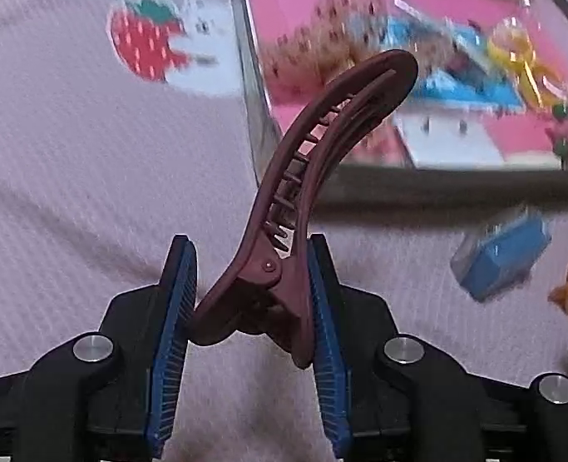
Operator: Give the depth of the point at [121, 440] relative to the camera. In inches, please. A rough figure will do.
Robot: The point at [121, 440] sits about 3 inches away.
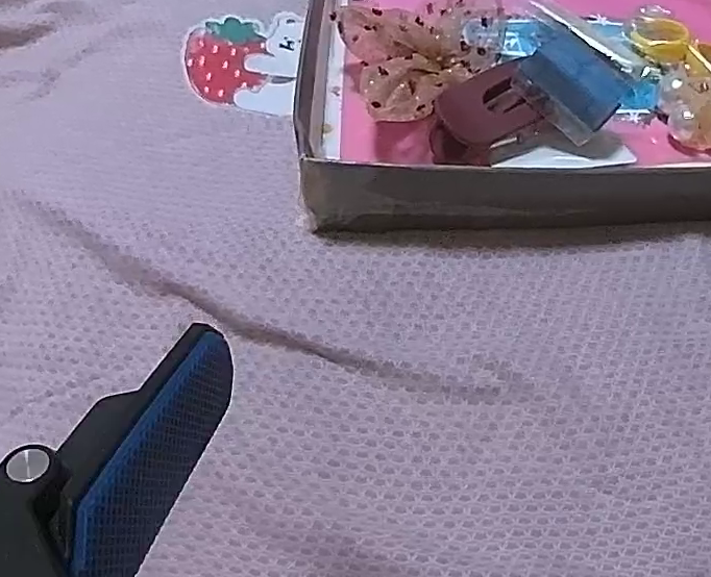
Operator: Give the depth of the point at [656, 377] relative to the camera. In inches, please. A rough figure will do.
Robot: The point at [656, 377] sits about 9 inches away.
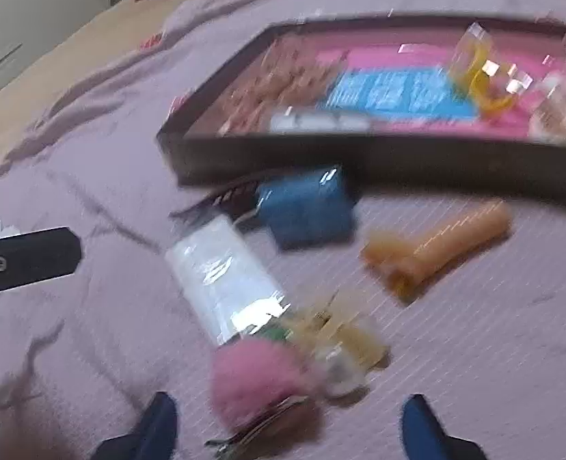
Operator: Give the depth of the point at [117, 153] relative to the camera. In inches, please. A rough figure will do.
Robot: The point at [117, 153] sits about 14 inches away.
